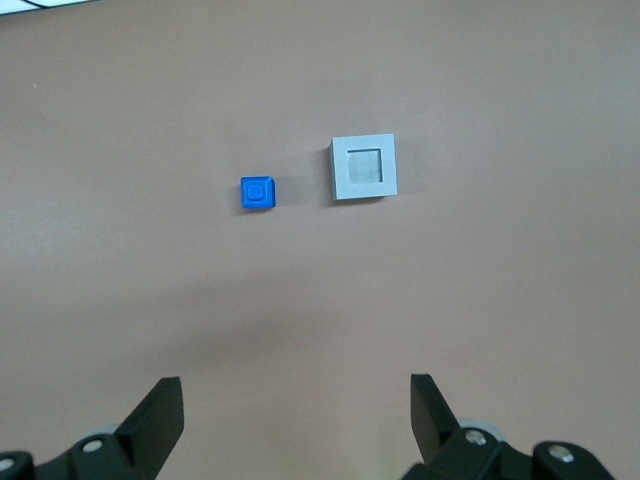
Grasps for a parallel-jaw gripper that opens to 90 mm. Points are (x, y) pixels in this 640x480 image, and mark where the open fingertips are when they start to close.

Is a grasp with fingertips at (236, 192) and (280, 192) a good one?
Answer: Yes

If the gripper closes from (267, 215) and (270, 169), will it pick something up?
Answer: Yes

